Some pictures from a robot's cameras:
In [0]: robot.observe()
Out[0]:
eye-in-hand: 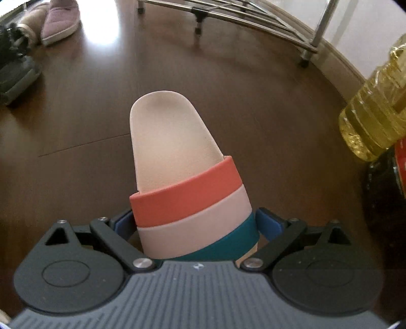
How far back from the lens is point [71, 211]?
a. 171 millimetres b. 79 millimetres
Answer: a
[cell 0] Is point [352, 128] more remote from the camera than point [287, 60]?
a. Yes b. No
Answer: b
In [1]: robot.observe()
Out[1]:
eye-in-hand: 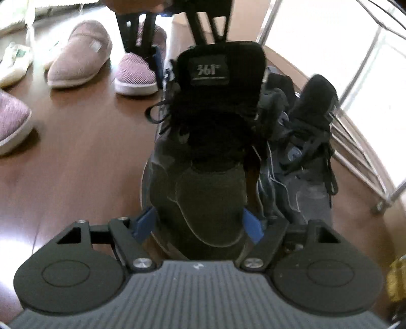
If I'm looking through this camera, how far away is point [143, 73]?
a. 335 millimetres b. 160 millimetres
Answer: a
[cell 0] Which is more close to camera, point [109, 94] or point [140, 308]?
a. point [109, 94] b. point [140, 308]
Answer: b
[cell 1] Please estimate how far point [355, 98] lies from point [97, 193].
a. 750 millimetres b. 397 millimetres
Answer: a
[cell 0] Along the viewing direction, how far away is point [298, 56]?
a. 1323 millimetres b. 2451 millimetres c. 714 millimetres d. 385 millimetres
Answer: d
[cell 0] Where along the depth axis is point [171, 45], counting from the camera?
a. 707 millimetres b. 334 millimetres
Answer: b
